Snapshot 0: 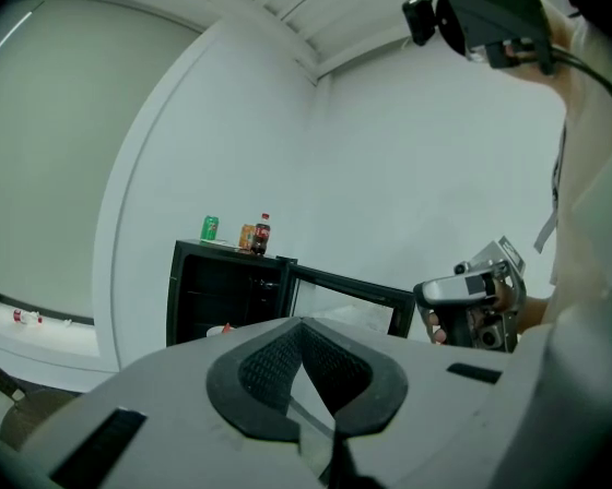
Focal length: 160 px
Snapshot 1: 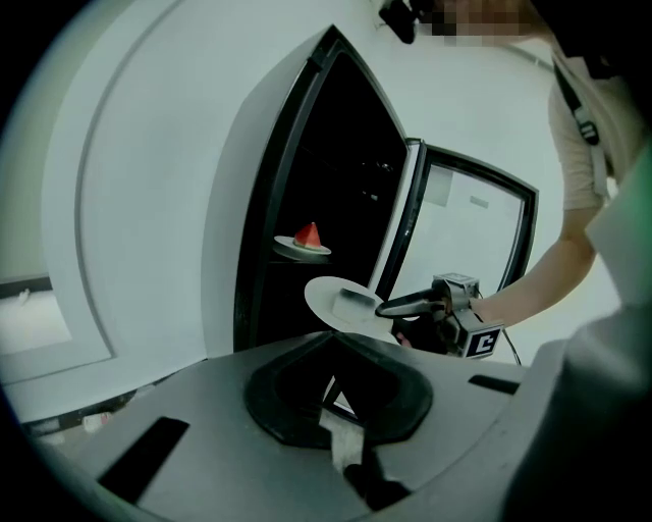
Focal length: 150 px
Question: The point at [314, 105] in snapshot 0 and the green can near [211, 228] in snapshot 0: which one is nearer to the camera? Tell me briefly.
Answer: The green can near [211, 228] in snapshot 0.

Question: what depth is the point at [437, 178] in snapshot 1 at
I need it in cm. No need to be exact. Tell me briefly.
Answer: Approximately 34 cm.

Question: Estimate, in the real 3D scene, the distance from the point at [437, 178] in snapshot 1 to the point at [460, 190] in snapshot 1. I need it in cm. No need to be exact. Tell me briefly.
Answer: Close to 7 cm.

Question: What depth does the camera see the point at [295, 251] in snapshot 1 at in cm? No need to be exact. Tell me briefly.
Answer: 33 cm or so.

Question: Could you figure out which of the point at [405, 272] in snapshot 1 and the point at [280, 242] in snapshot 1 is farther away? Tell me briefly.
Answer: Looks like the point at [405, 272] in snapshot 1.

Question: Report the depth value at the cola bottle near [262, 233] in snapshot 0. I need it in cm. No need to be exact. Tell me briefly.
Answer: Maybe 61 cm.

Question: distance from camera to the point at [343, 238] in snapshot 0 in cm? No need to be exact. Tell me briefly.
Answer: Depth: 93 cm.

